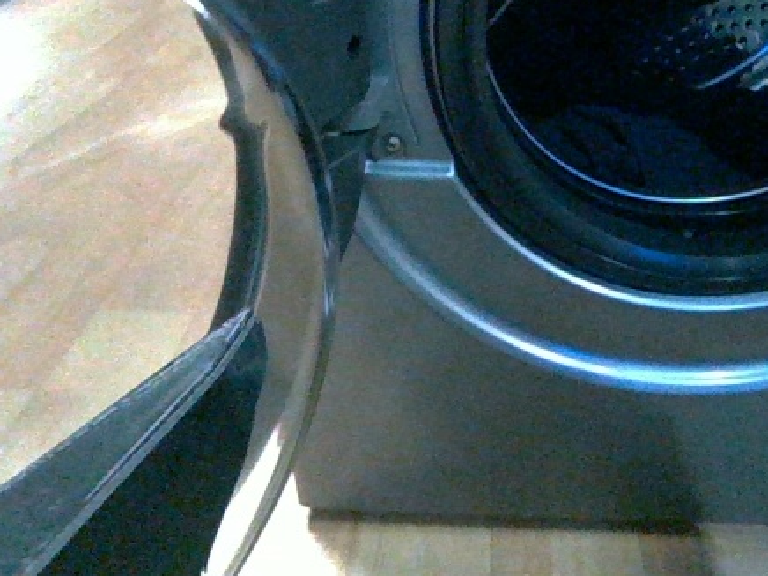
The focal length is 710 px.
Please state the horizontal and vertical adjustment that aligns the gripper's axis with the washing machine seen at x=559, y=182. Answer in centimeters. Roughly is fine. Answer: Right by 5 cm, then down by 16 cm.
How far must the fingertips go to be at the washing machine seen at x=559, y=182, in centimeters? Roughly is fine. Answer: 38 cm.
